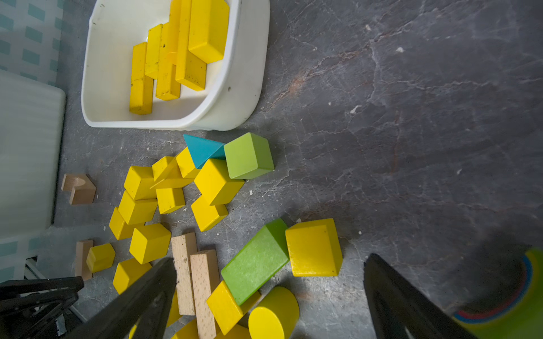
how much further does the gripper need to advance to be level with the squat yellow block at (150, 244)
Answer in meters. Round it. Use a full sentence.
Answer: For the fingertips to be even with the squat yellow block at (150, 244), the arm must advance 0.09 meters.
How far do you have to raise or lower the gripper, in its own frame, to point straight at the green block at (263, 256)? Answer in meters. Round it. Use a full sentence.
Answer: For the arm to point straight at the green block at (263, 256), its up/down shift in the gripper frame is 0.03 meters down.
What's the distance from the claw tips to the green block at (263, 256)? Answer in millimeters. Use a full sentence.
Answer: Distance from the claw tips to the green block at (263, 256) is estimated at 51 millimeters.
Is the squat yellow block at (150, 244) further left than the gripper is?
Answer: yes
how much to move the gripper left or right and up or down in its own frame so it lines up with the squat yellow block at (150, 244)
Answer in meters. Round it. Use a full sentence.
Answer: To center the squat yellow block at (150, 244) on the tool axis, the gripper moves 0.13 meters to the left and 0.08 meters down.
